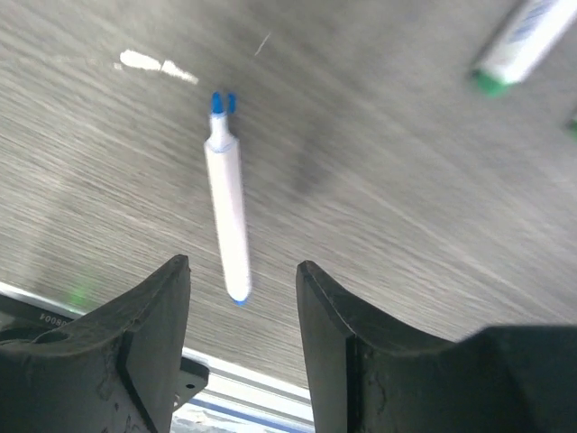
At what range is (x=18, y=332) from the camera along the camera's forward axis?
0.202 metres

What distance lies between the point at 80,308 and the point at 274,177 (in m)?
0.143

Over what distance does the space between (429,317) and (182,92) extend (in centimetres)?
18.9

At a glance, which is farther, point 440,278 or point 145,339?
point 440,278

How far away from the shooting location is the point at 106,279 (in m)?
0.199

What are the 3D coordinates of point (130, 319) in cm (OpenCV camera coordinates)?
(-3.5, 2.3, 8.3)

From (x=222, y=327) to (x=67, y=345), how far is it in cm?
17.7

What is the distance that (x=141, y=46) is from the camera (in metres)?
0.126

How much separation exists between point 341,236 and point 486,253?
0.247 feet

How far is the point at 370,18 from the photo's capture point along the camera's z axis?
0.128 meters

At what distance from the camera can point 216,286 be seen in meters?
0.208

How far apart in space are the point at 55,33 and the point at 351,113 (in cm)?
10.6

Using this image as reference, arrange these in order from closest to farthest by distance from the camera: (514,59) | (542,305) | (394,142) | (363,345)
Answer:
(363,345) < (514,59) < (394,142) < (542,305)

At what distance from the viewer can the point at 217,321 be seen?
229mm

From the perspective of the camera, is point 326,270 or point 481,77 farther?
point 326,270

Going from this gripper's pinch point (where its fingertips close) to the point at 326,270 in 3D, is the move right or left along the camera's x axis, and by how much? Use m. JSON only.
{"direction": "right", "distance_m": 0.037}

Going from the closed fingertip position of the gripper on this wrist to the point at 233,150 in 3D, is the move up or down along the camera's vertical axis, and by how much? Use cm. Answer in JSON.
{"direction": "up", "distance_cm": 4.5}

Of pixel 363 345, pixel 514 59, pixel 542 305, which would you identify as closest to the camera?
pixel 363 345

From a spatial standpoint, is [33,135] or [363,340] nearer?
[363,340]

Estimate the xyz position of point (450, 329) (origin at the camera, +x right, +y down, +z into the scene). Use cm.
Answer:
(9.8, 6.9, 24.8)

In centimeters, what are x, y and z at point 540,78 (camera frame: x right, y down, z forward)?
(8.7, -4.8, 14.5)

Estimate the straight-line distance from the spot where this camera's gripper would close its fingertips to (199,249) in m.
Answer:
0.049

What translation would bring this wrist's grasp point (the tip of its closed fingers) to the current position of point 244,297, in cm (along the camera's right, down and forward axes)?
(-0.5, 2.2, 5.0)

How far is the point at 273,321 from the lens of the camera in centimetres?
23.2

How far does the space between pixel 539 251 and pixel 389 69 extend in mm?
130

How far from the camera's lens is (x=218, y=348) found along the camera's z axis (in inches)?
9.80

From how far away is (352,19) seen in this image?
127 mm
